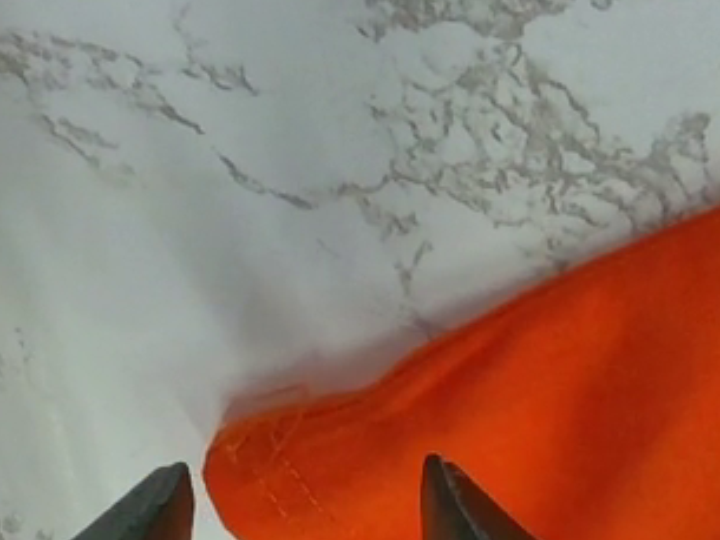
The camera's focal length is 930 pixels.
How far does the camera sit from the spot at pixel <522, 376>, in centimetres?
15.9 centimetres.
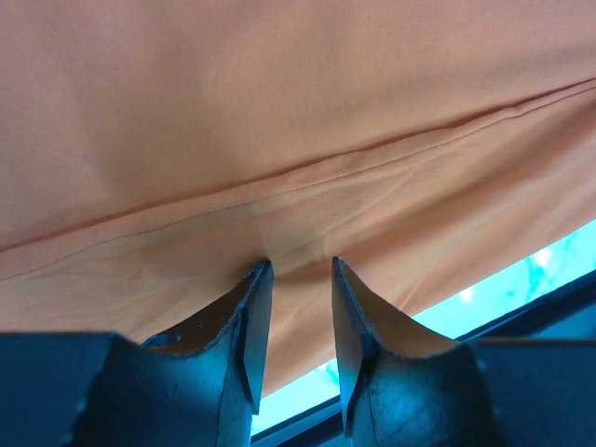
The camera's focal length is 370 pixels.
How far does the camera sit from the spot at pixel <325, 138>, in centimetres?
13.9 centimetres.
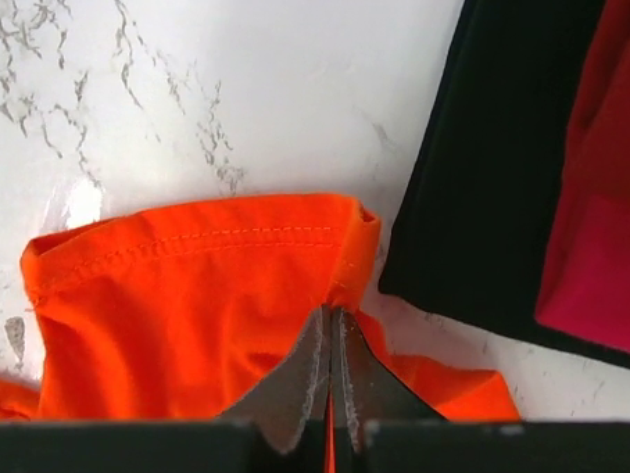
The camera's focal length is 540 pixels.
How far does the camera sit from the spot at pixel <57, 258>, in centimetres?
18.4 centimetres.
